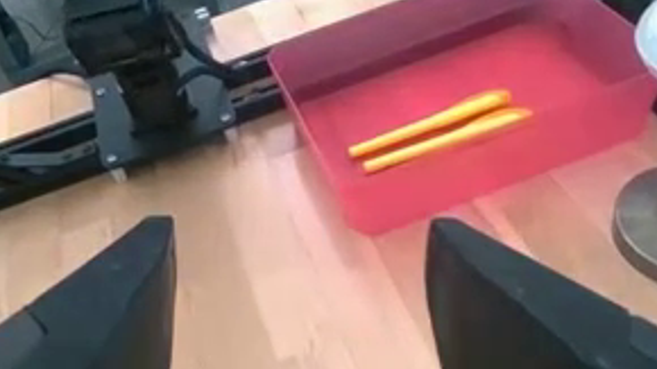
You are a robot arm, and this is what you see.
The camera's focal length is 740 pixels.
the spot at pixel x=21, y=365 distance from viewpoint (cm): 6.3
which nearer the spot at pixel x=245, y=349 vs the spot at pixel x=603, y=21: spot at pixel x=245, y=349
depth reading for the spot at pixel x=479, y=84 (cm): 65.7
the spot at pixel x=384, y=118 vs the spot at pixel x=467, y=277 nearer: spot at pixel x=467, y=277
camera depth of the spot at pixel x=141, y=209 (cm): 62.2
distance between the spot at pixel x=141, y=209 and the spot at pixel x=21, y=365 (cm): 57.6
